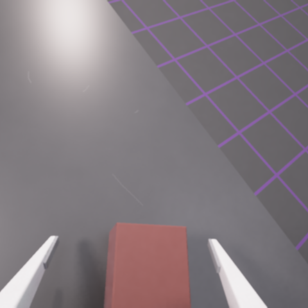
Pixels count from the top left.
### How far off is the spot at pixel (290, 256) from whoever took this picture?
18.4cm

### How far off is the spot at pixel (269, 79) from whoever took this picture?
26.6cm

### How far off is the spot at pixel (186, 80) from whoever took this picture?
23.4cm

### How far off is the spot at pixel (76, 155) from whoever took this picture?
17.3cm

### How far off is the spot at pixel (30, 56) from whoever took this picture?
19.9cm

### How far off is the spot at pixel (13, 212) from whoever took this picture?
14.6cm

